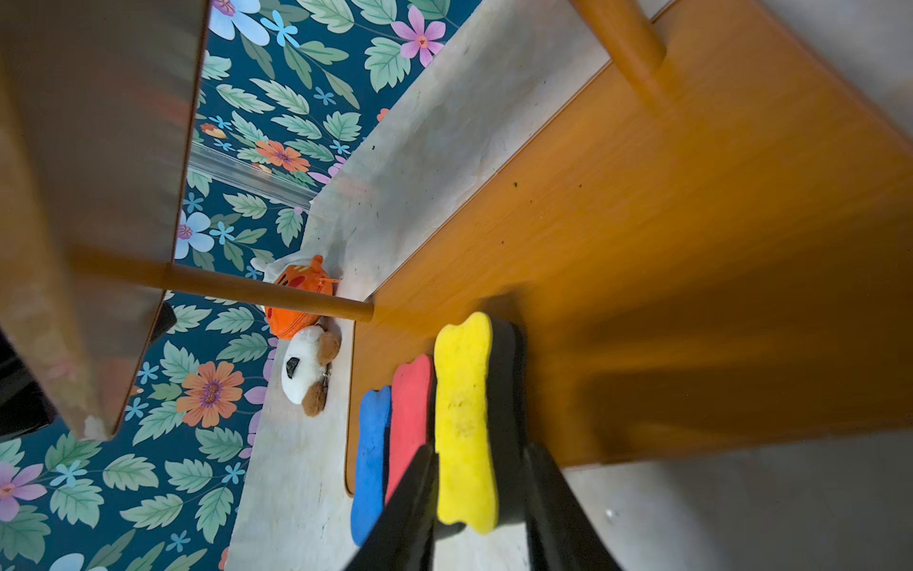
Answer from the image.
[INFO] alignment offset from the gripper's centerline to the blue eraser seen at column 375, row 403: 0.05 meters to the left, 0.05 meters down
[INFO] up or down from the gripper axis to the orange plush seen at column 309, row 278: down
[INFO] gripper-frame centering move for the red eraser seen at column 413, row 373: 0.03 meters to the left, 0.02 meters down
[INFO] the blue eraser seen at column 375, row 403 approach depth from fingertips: 0.07 meters
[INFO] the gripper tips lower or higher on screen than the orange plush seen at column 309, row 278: lower
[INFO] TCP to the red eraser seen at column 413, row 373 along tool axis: 0.06 meters
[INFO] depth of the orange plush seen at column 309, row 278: 0.37 meters
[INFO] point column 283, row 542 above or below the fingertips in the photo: below
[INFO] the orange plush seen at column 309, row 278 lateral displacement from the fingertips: 0.19 meters to the left
